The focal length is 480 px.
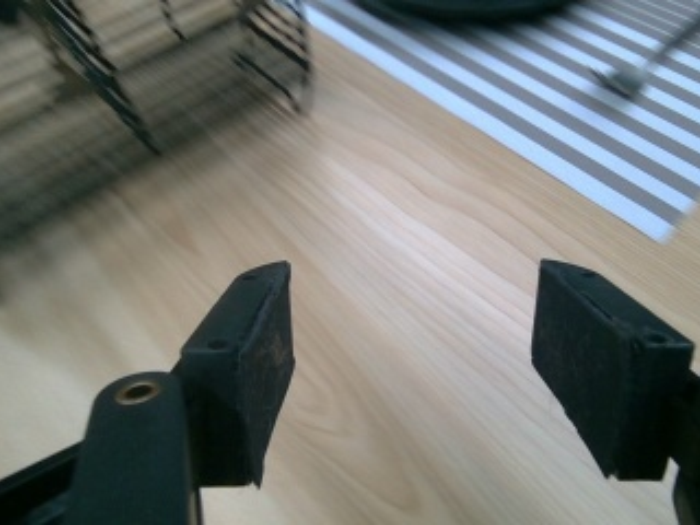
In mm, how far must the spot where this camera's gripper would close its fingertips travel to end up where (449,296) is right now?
107

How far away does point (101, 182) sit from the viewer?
26.4 cm

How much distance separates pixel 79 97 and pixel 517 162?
267mm

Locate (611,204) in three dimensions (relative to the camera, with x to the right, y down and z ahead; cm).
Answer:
(13.4, -3.0, 23.5)

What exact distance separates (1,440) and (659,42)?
419mm

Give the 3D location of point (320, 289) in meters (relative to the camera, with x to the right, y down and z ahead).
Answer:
(-0.013, 0.013, 0.220)

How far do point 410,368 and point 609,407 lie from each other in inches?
5.05

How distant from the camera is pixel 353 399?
0.192 m

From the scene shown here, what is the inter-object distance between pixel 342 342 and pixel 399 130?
13.3 cm

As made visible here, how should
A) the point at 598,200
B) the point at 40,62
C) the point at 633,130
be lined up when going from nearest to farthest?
the point at 598,200, the point at 633,130, the point at 40,62

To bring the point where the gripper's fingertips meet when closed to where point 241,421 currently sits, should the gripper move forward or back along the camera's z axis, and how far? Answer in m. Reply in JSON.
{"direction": "back", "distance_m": 0.041}

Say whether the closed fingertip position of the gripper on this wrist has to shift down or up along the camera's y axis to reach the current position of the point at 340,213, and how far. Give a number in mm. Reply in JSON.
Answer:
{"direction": "up", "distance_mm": 32}

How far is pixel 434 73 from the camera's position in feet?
0.978

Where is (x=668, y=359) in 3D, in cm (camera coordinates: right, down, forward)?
(4.6, 1.4, 6.5)

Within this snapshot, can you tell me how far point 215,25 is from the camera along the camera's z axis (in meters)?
0.339

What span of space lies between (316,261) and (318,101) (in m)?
0.115

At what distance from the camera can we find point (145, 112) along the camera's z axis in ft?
0.960

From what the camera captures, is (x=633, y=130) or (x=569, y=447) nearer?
(x=569, y=447)

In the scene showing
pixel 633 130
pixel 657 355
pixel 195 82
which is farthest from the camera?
pixel 195 82

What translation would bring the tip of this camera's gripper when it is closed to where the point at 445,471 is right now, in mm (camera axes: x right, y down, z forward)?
(21, 72, 64)

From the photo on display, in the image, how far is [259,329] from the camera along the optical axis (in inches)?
3.08

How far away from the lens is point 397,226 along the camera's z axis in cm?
23.7

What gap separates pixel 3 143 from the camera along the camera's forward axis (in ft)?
0.933

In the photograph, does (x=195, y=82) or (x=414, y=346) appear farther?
(x=195, y=82)

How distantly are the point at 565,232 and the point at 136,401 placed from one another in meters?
0.214

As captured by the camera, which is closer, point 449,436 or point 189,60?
point 449,436

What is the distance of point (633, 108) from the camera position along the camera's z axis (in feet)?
0.891
